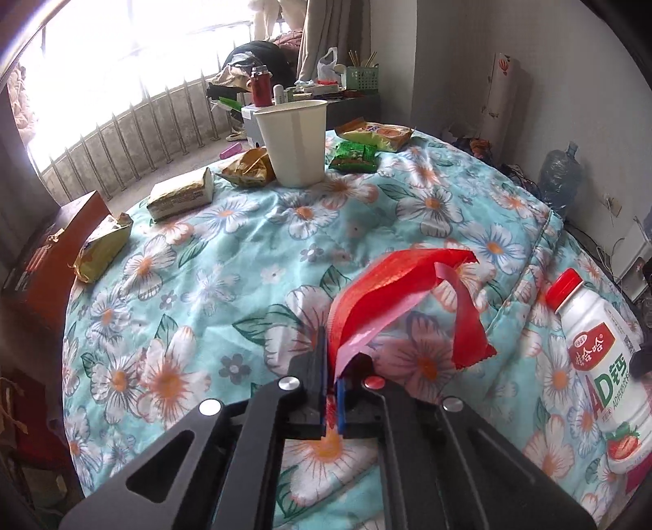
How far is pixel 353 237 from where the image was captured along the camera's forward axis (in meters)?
0.20

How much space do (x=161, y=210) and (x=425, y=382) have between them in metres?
0.29

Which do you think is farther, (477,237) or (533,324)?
(477,237)

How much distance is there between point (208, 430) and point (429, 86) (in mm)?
1513

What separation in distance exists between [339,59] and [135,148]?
1605 mm

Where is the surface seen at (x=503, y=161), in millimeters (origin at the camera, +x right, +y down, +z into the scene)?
(1152, -736, 1212)

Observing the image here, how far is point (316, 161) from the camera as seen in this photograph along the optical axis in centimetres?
23.5

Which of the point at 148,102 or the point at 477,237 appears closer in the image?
the point at 477,237

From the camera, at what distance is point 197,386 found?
0.12m

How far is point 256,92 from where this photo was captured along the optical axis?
32.95 inches

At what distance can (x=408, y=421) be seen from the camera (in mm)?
60

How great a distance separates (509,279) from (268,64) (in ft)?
4.76

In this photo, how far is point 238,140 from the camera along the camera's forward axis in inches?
65.82

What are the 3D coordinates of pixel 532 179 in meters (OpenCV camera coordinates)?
(1.313, -0.603, 1.108)

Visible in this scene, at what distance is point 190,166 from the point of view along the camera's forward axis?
1487 mm

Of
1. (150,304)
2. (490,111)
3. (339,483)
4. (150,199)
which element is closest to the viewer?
(339,483)

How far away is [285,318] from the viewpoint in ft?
0.50

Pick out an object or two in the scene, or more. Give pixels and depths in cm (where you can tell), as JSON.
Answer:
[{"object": "floral cloth", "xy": [245, 261], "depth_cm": 18.3}, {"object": "water jug", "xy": [560, 175]}, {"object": "orange packet", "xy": [374, 134], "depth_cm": 31.0}, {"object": "green packet", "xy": [355, 156], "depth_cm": 26.7}, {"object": "white paper cup", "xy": [296, 140], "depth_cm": 20.9}, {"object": "red wrapper", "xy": [390, 294], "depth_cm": 9.3}]
